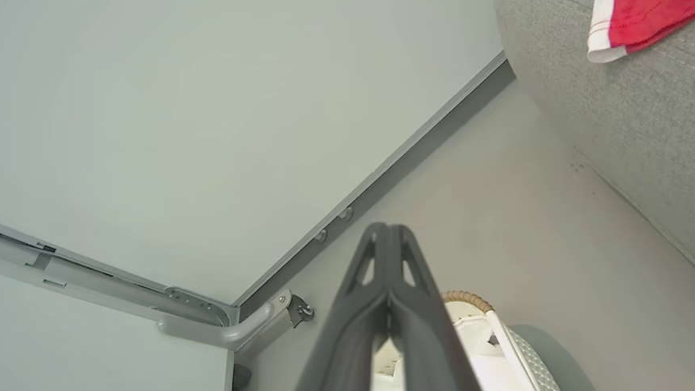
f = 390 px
what depth is the spot at (236, 310) at
Approx. 1015 millimetres.
Let me know the depth of the spot at (639, 386).
Approx. 375 millimetres.
How much larger is the depth of the spot at (236, 331) than that of the spot at (429, 107)?
Approx. 145 millimetres.
How far is the spot at (382, 84) away from the spot at (236, 331)?
Approx. 609 millimetres.
Give an estimate of the distance between the spot at (429, 107) and the spot at (675, 133).
Approx. 554 millimetres.
What's the depth of the spot at (382, 84) in this frame?
Approx. 693 millimetres.
How far into the scene is the spot at (244, 172), counting from the camera?
Approx. 772 millimetres.
